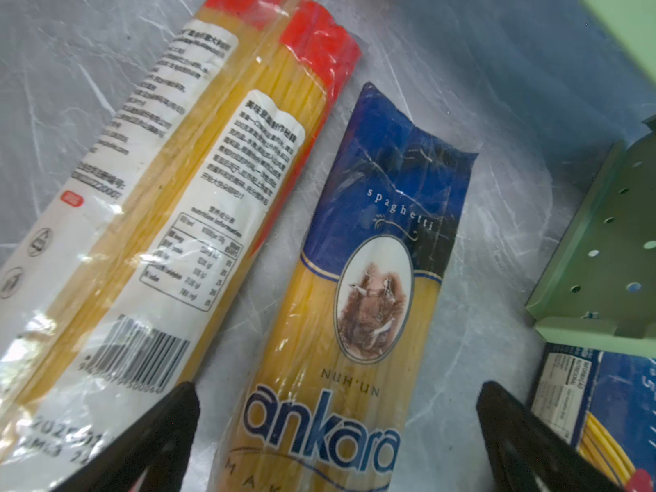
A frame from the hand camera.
gap fingertips the yellow-and-blue bag at (363, 298)	4 cm
gripper centering move for the dark blue box at (610, 409)	Right: 14 cm; down: 5 cm
